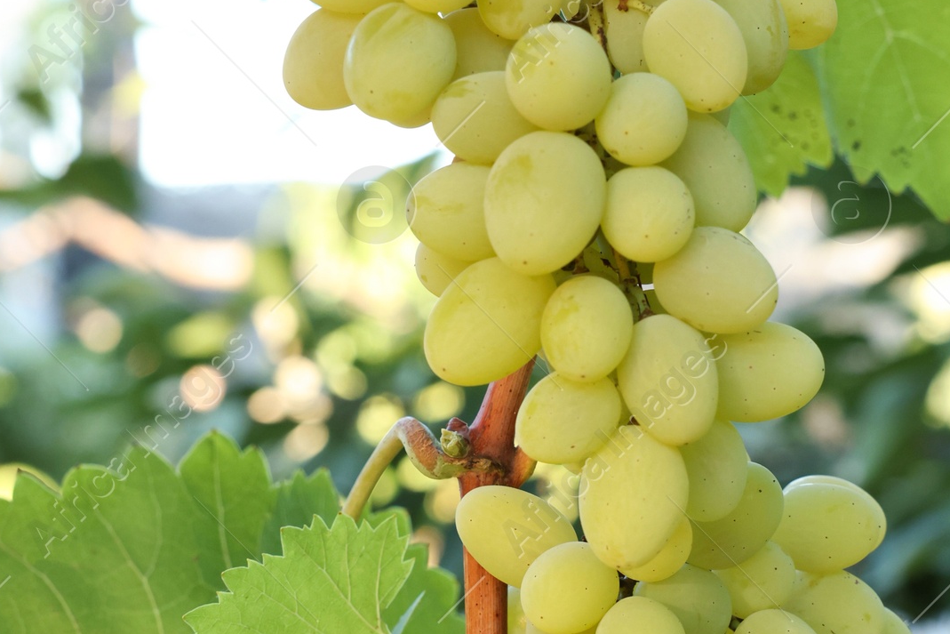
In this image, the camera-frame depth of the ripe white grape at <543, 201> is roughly 0.372 meters.
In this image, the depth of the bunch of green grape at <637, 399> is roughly 0.379 meters.
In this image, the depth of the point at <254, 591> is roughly 0.423 meters.
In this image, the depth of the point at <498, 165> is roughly 0.379 meters.
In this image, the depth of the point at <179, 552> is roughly 0.507 meters.
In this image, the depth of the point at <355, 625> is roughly 0.432 meters.
